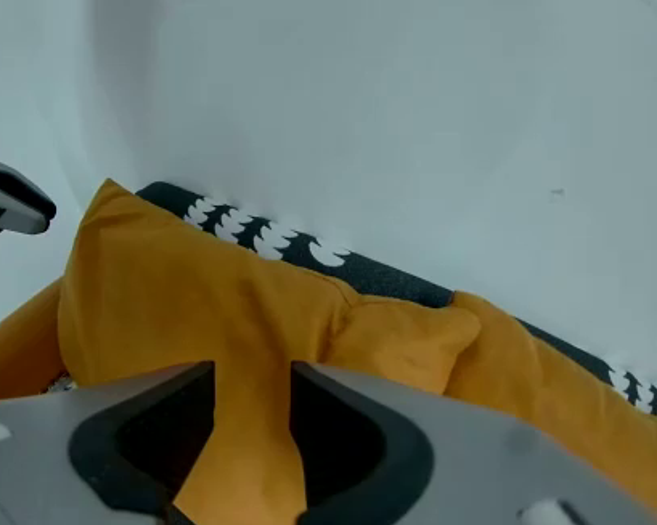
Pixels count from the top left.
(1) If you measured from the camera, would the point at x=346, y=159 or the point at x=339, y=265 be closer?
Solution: The point at x=346, y=159.
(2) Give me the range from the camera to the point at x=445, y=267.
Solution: 25 centimetres.
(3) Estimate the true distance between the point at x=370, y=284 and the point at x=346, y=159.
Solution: 13 centimetres.
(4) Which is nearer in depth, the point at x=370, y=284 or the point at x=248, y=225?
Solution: The point at x=370, y=284.
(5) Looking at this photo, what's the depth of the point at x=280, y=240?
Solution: 29 centimetres.
